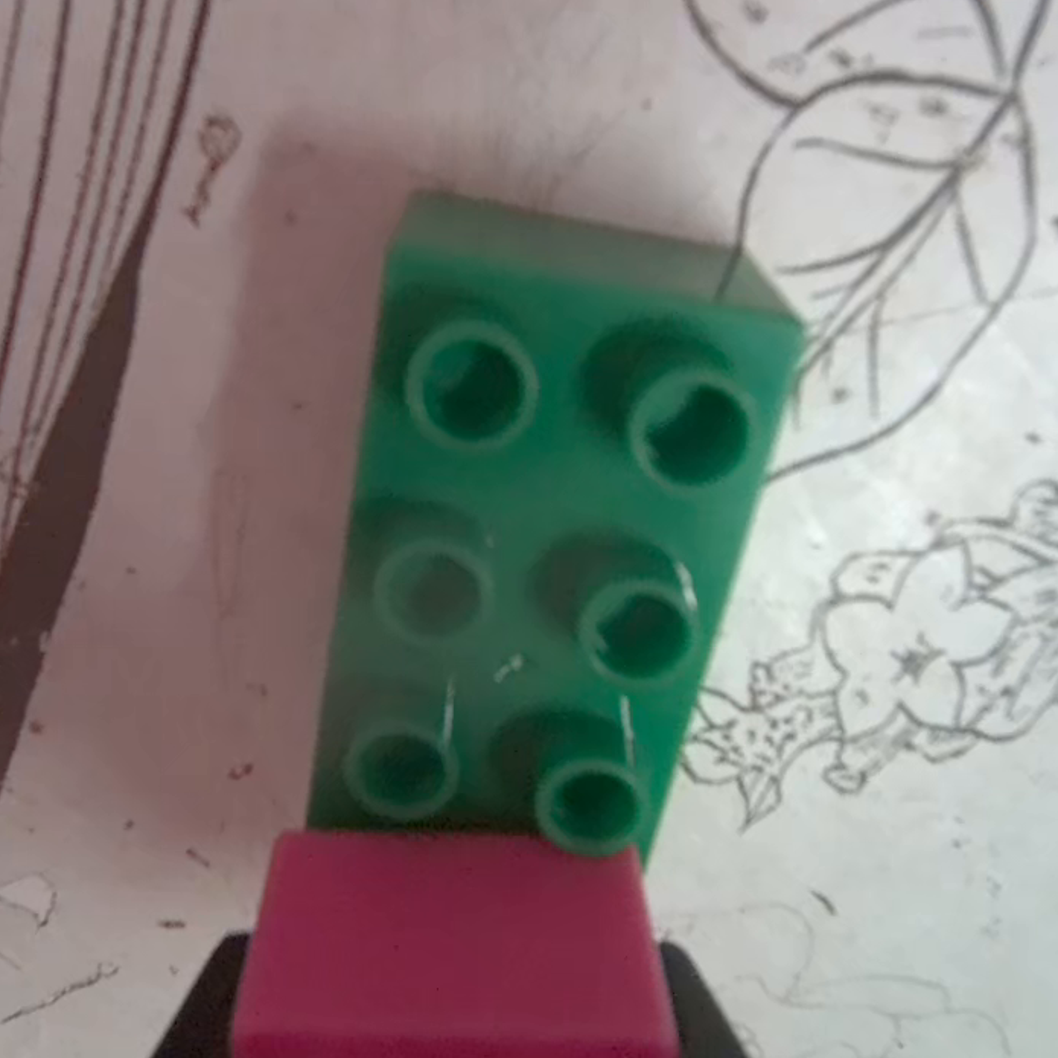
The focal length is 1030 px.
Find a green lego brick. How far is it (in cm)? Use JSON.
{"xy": [577, 353], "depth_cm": 7.8}
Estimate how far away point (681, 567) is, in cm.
8.2
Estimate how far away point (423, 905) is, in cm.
8.3
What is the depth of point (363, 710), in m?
0.089
